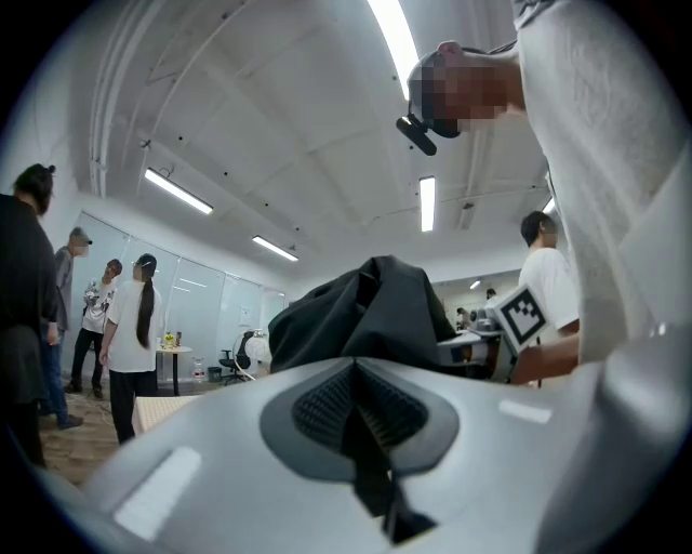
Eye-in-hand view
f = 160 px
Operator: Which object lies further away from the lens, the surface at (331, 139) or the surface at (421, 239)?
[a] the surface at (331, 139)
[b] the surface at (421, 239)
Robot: b
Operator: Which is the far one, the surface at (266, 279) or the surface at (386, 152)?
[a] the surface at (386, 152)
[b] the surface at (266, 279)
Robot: b
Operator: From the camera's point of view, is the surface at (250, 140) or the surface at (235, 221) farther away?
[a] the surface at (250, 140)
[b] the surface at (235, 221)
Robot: b
